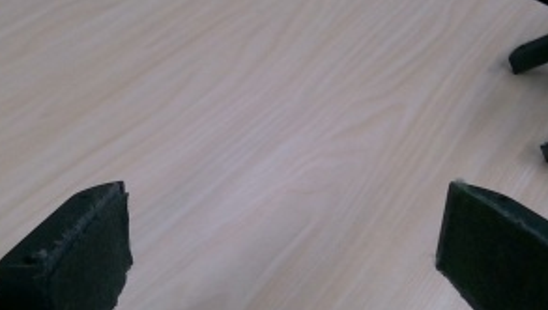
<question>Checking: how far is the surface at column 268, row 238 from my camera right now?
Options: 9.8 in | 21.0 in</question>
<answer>9.8 in</answer>
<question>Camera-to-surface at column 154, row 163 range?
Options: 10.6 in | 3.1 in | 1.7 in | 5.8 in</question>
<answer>10.6 in</answer>
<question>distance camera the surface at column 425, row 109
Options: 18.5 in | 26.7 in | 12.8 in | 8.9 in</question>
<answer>12.8 in</answer>
